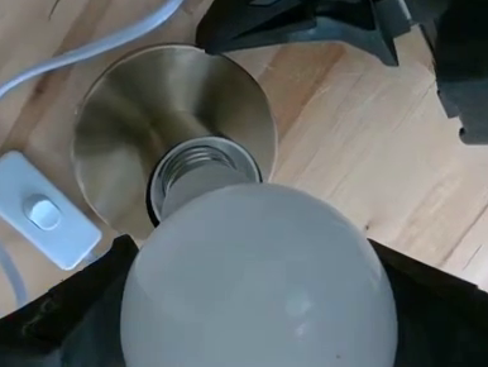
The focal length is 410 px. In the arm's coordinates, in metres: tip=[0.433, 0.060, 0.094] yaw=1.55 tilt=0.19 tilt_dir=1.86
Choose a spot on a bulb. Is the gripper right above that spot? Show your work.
Bulb: pixel (259, 313)
Going straight down, the gripper lands at: (248, 256)
Offset right in the image ≈ -0.009 m (as if seen from straight overhead; perspective puts the point's pixel right of the landing spot)
Offset up in the image ≈ 0.009 m (as if seen from straight overhead; perspective puts the point's pixel below the landing spot)
Image right, in the arm's axes = (cos(yaw), sin(yaw)) = (cos(1.55), sin(1.55)) = (0.021, 1.000)
Image up, in the arm's axes = (-sin(yaw), cos(yaw)) = (-1.000, 0.021)
Move = offset right × image right + offset up × image up = -0.009 × (0.021, 1.000) + 0.009 × (-1.000, 0.021) = (-0.009, -0.009) m
Goal = tip + move = (0.433, 0.060) + (-0.009, -0.009) = (0.424, 0.051) m
Distance to move = √((-0.009)² + (-0.009)²) = 0.013 m
Lined up (within 0.02 m)? 0.013 < 0.02, so yes
